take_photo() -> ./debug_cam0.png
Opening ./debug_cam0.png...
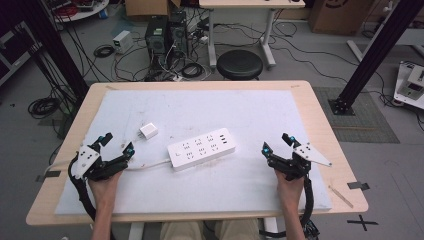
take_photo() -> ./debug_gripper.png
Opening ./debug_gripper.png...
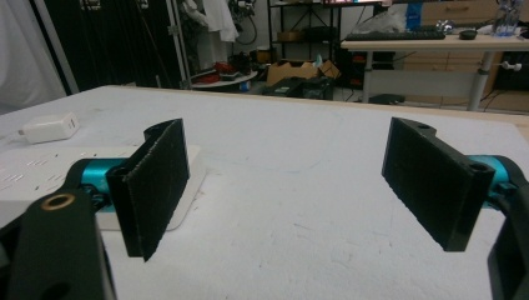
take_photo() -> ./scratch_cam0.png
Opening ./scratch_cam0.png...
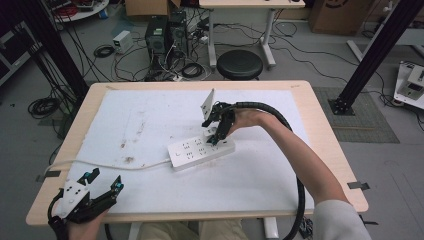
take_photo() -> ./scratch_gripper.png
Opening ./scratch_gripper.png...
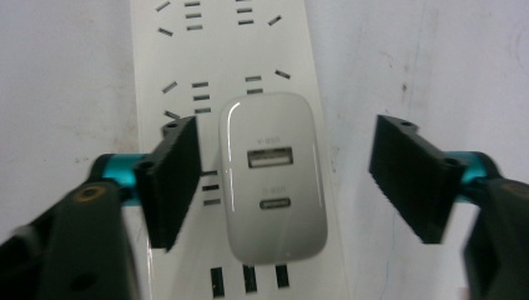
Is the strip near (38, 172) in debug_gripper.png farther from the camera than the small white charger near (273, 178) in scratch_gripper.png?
yes
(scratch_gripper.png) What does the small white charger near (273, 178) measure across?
0.028m
